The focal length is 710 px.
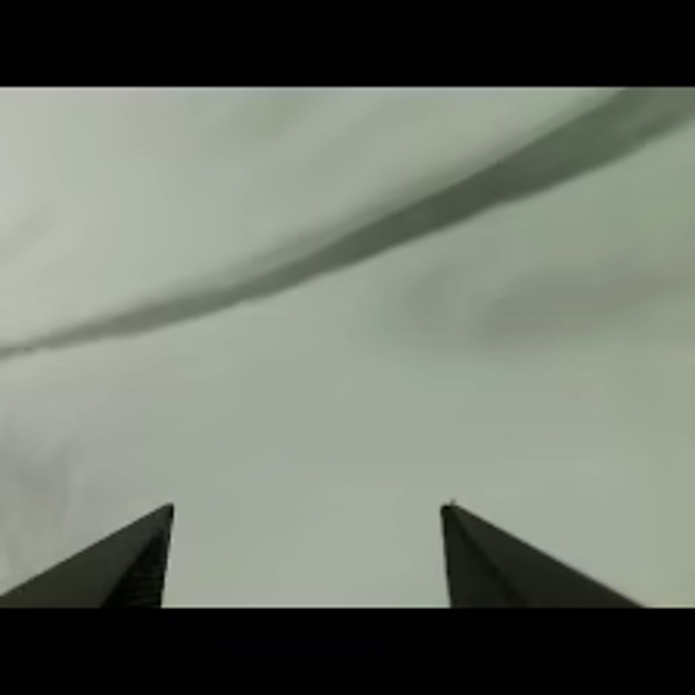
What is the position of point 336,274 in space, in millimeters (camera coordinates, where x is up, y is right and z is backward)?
(42, 13, -270)

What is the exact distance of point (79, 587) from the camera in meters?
0.139

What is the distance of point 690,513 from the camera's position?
0.214m

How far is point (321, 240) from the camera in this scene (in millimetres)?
270

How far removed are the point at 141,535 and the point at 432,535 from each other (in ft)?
0.460

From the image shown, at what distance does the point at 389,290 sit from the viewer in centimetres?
25.8

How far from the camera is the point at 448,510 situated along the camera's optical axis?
0.629 feet

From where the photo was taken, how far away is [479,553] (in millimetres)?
165

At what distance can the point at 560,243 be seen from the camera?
216mm

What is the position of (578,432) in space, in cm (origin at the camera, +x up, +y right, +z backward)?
(-1.5, 8.9, -23.0)

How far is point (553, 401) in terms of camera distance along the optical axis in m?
0.232

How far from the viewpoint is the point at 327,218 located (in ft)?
0.868

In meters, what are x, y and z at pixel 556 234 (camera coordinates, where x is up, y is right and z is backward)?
(0.046, 0.077, -0.216)
